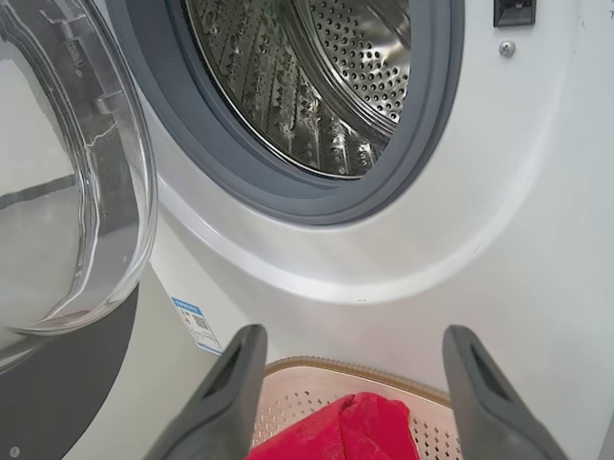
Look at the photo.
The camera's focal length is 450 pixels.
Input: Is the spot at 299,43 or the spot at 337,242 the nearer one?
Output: spot at 337,242
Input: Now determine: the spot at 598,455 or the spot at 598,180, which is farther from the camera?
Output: spot at 598,455
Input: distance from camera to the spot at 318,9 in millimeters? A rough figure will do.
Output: 790
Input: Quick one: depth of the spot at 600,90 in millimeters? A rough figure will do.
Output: 249
